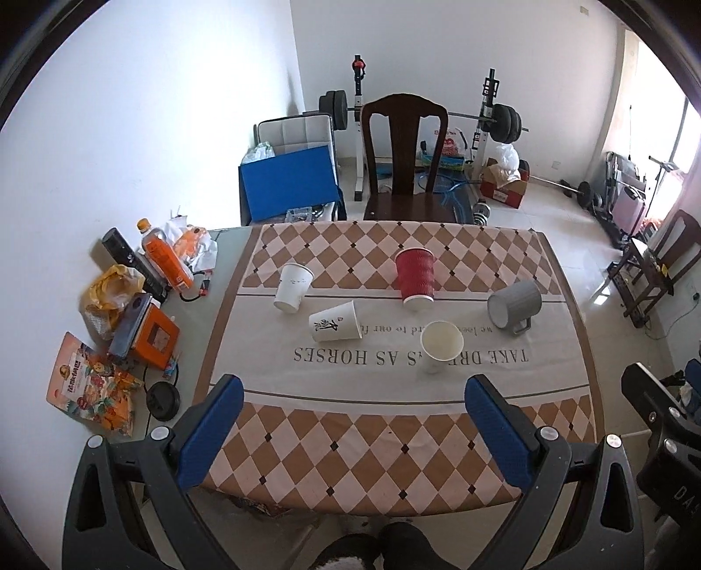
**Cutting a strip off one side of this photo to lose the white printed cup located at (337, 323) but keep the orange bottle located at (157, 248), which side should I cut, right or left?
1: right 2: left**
1

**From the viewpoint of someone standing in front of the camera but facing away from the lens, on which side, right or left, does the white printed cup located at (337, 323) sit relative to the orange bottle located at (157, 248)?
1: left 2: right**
2

